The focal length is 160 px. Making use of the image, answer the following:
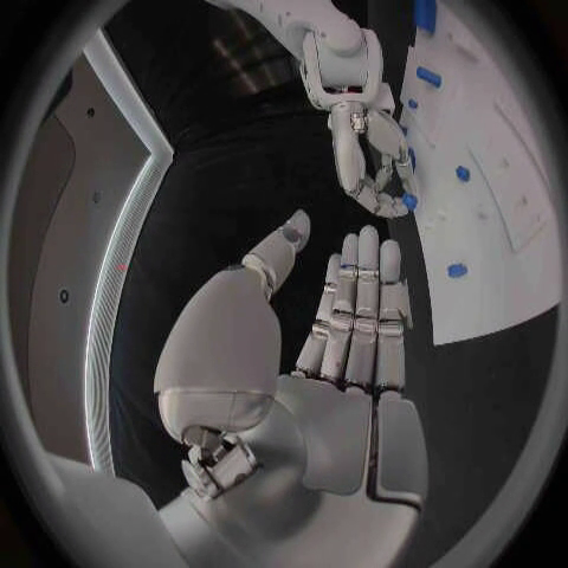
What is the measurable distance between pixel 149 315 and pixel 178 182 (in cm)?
97.8

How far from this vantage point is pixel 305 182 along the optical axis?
83.4 centimetres

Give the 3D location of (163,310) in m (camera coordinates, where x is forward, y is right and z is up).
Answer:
(0.758, -0.710, -0.121)

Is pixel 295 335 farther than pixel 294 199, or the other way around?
pixel 294 199

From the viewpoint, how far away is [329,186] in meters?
0.794

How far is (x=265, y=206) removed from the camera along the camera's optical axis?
836 mm

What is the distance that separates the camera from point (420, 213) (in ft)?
0.751

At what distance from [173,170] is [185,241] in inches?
38.51

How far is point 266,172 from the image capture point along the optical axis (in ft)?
3.017

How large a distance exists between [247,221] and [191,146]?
1.347 meters

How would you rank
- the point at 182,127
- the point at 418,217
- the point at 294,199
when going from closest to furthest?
the point at 418,217 < the point at 294,199 < the point at 182,127

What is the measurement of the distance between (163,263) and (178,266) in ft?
0.521

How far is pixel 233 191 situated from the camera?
0.928 meters

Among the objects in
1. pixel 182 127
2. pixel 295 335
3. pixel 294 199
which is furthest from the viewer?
pixel 182 127

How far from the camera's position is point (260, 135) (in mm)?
1079

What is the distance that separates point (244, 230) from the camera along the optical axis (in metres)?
0.815

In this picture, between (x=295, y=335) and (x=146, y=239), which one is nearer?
(x=295, y=335)

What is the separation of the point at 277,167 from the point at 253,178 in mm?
160

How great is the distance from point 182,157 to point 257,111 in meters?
0.874

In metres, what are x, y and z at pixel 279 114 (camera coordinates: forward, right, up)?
(1.134, -0.066, 1.230)

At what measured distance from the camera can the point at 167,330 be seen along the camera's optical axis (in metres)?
0.716

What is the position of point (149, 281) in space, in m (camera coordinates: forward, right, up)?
(0.847, -0.929, 0.019)

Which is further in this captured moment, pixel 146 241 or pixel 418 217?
pixel 146 241
